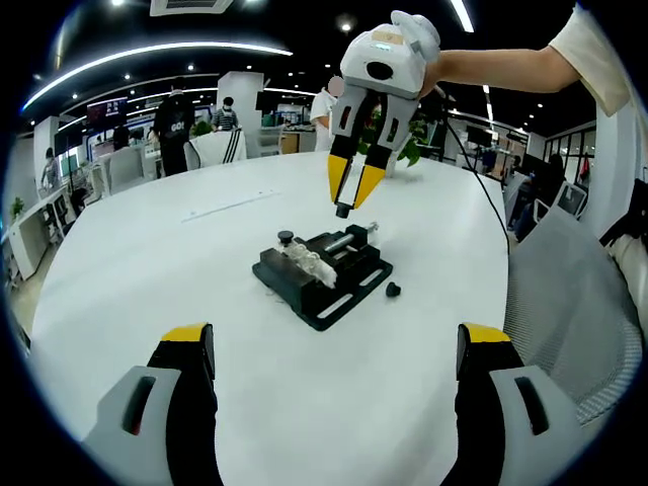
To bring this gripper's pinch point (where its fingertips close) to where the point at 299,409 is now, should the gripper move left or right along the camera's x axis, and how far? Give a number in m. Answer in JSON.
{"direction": "left", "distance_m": 0.030}

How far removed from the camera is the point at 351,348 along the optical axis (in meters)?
0.184

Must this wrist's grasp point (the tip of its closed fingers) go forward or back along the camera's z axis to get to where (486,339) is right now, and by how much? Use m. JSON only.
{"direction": "back", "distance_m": 0.043}

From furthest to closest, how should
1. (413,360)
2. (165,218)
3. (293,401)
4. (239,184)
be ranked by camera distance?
(239,184)
(165,218)
(413,360)
(293,401)

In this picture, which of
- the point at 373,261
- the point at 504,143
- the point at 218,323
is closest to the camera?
the point at 218,323

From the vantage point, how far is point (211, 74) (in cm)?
353.4

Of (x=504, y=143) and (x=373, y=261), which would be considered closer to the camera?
(x=373, y=261)

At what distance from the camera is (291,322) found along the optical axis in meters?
0.208

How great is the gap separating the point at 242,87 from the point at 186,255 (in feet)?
17.602

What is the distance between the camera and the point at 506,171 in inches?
138.31

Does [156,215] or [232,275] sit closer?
[232,275]

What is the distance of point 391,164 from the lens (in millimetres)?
774

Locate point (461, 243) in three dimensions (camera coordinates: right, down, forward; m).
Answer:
(0.269, 0.016, 0.388)

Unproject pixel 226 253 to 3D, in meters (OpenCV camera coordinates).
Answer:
(-0.167, 0.028, 0.307)

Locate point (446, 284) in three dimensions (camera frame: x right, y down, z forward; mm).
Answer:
(165, 70, 274)

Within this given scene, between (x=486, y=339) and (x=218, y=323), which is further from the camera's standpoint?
(x=218, y=323)

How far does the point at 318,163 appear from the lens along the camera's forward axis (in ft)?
3.321

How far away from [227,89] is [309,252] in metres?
5.509

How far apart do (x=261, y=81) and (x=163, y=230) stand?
213.72 inches

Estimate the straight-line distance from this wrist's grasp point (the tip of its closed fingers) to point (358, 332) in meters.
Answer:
0.099

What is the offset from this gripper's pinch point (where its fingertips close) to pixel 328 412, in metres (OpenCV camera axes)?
(-0.006, 0.081, 0.010)

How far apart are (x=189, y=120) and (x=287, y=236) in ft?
7.943

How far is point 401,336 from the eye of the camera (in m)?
0.197

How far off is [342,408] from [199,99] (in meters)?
6.265

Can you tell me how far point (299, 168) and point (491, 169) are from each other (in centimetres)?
503.7

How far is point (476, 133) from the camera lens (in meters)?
3.683

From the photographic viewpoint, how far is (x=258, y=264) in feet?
0.896
